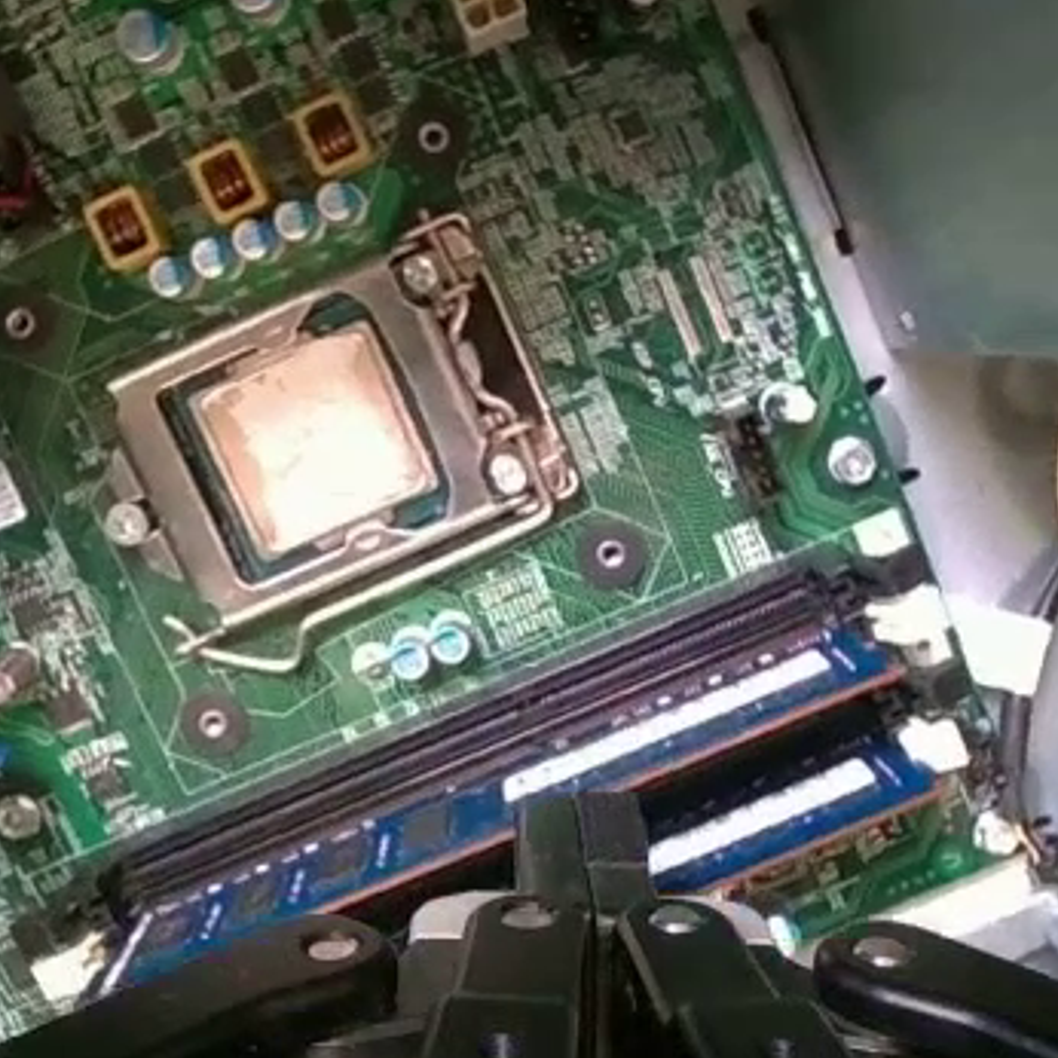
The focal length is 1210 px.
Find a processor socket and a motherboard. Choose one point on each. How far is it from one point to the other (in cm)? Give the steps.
Processor socket: at (350, 438), depth ≈ 19.8 cm
Motherboard: at (166, 316), depth ≈ 20.0 cm
Offset in the image plane ≈ 3.7 cm
Depth offset = 20.0 - 19.8 = 0.2 cm
Distance = √(offset in the image plane² + depth offset²) = √(3.7² + 0.2²) = 3.7 cm
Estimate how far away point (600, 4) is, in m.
0.193
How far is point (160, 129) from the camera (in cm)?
19.6
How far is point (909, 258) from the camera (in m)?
0.185
